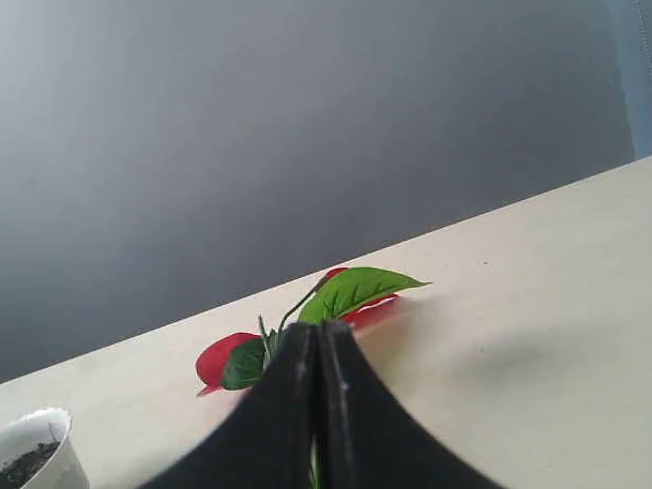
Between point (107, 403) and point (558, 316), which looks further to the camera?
point (107, 403)

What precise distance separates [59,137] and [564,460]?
3.230ft

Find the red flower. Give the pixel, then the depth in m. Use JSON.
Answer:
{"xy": [354, 289], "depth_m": 0.450}

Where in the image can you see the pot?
[33, 471]

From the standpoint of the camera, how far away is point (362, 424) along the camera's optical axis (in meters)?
0.08

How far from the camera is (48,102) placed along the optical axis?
0.97m

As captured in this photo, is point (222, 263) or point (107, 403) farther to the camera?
point (222, 263)

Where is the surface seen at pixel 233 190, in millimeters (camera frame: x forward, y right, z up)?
(1028, -181, 105)

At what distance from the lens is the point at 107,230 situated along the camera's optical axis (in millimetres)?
1069

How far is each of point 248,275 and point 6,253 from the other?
501mm

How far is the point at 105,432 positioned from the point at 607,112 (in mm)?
937

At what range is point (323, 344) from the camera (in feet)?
0.34

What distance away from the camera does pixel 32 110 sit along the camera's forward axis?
976 mm

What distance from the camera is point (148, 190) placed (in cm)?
103.2

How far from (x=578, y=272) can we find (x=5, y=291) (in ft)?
3.67

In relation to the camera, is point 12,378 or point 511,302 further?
point 12,378

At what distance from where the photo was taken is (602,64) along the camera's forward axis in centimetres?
91.5

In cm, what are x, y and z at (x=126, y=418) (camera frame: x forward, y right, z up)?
(57.8, -21.4, -18.7)

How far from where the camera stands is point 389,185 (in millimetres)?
1017
